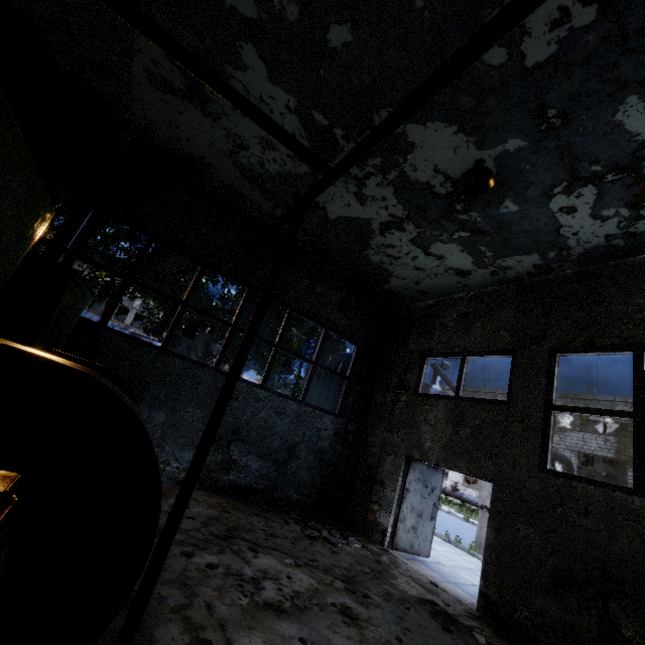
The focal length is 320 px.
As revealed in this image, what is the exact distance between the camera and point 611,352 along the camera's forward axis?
19.3ft

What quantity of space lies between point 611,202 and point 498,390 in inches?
1192

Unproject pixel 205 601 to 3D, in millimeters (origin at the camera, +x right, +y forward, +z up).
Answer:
(-1274, 3498, -3023)

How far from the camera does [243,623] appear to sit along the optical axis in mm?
3348

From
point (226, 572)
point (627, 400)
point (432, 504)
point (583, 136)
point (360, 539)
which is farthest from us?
point (627, 400)

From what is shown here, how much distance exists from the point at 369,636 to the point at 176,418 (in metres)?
5.48

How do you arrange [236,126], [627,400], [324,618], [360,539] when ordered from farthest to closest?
[627,400] → [360,539] → [236,126] → [324,618]

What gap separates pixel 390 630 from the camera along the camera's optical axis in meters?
4.18

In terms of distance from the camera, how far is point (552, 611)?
5.02 metres

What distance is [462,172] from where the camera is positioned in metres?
5.68

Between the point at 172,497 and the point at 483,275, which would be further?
the point at 483,275

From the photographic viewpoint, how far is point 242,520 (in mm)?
6398

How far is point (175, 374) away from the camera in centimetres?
749

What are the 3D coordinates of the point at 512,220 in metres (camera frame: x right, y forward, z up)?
(3.71, 6.30, 2.00)

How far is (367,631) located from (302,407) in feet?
17.8

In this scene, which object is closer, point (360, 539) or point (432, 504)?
point (360, 539)

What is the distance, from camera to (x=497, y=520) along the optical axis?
20.2 feet

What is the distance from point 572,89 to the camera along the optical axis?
4082 millimetres

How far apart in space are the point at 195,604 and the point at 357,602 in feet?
8.06

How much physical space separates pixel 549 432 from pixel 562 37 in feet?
19.9

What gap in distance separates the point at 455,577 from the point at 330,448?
4.17 metres

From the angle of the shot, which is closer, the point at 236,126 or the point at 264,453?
the point at 236,126

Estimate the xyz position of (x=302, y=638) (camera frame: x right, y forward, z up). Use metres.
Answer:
(-0.21, 3.40, -3.33)
